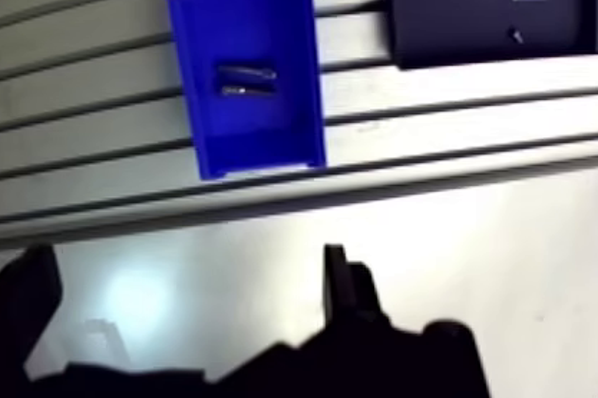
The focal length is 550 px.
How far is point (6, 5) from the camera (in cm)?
42.8
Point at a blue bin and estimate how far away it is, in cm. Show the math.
Position in the image: (243, 22)
Edge pixels: (184, 87), (319, 69)
Size in the image = sqrt((319 - 184)^2 + (87 - 69)^2) = 136 px
Actual size: about 10.2 cm
Depth = focal length * actual size / size in the image = 550 * 10.2 / 136 = 41.2 cm
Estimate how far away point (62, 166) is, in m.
0.511
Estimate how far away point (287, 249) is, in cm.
54.2
